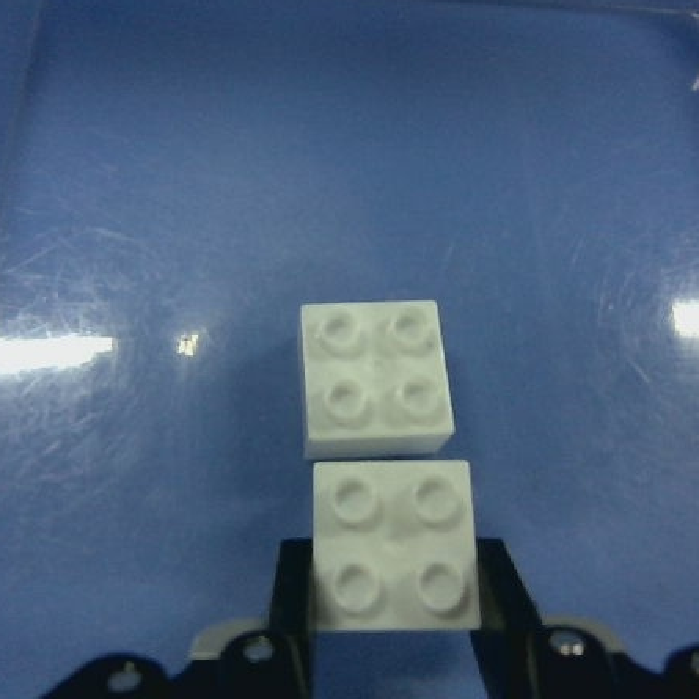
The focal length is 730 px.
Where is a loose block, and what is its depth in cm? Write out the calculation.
Pixel: (376, 376)
Opposite edges: (304, 381), (447, 376)
Size in pixels = sqrt((447 - 304)^2 + (381 - 376)^2) = 143 px
Real size ≈ 3.2 cm
Distance from the camera = focal length * real size / size in pixels = 730 * 3.2 / 143 = 16.3 cm
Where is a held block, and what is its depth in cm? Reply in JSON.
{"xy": [395, 550], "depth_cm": 14.2}
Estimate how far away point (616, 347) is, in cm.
19.2
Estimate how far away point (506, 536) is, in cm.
17.0
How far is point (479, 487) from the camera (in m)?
0.17
